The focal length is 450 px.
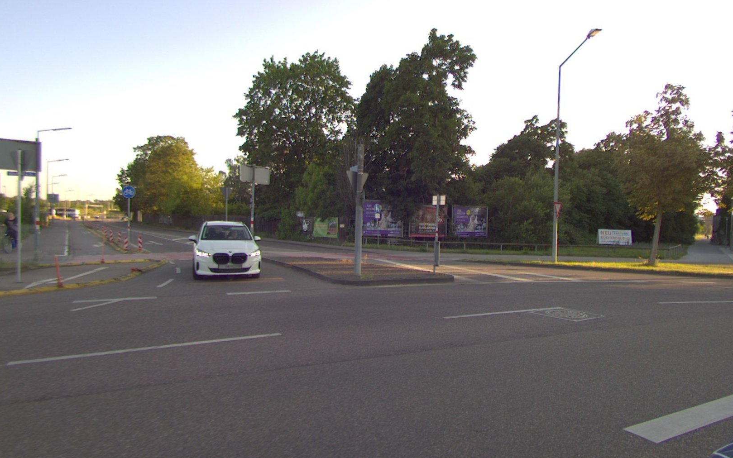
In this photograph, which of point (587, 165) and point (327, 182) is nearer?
point (327, 182)

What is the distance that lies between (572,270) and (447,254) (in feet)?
29.6

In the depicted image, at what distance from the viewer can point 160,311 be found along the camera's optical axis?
7766 millimetres

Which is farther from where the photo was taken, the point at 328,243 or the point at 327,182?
the point at 327,182

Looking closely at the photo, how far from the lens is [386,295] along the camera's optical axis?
10.0 metres

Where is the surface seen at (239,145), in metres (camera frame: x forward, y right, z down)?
(51.99, -14.71, -9.26)

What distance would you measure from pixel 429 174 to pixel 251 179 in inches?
541

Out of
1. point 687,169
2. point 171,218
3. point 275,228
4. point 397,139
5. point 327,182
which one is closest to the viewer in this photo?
point 687,169

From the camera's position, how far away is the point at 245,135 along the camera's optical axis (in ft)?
178

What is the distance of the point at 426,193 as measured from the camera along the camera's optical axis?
3440cm

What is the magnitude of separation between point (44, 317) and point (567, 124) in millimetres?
60836

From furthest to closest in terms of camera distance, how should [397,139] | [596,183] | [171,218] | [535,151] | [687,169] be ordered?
[171,218], [596,183], [535,151], [397,139], [687,169]

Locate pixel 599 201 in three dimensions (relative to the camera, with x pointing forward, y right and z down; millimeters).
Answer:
(54129, 28061, -3148)

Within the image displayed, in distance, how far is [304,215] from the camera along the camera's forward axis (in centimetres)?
3828

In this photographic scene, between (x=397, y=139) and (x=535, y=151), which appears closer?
(x=397, y=139)

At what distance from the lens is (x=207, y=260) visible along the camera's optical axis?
39.1 ft

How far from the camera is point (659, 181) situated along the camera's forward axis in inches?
888

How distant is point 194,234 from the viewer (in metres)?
13.2

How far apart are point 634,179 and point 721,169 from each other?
14.5 ft

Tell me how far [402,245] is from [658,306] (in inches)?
826

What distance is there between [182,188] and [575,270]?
53.4 m

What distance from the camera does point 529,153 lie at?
49.1 meters

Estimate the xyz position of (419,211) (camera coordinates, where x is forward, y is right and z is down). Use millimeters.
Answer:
(35813, 4271, -1361)
